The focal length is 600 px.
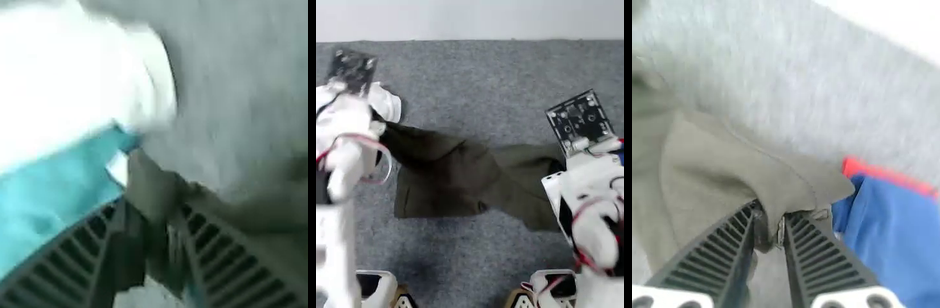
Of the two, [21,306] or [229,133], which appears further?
[229,133]

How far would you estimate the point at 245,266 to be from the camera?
0.106 metres

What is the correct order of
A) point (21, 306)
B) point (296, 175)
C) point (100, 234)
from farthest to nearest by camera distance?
point (296, 175)
point (100, 234)
point (21, 306)

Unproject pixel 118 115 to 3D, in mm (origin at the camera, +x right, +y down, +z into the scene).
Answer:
(-18, -19, 300)

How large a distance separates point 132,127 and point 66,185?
0.050 metres

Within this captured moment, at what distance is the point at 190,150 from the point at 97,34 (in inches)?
3.27

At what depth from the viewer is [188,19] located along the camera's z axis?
1.211ft

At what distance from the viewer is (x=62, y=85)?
0.304 m

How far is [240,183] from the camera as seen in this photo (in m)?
0.328

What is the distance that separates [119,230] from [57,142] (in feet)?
0.609

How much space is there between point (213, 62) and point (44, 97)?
0.108 m

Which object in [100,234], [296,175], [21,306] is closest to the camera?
[21,306]

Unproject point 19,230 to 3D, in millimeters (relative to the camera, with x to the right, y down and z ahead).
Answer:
(-63, 36, 287)

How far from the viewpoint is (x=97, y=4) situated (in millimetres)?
387

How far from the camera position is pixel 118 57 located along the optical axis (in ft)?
1.032

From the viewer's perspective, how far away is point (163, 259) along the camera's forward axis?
0.433 ft

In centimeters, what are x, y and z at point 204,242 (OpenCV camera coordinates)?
(1.0, 1.7, 11.8)

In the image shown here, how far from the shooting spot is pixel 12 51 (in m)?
0.313

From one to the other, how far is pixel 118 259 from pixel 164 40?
0.263 meters

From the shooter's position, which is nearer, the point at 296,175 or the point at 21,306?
the point at 21,306

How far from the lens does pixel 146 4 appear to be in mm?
379

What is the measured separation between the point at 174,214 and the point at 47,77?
19.3cm
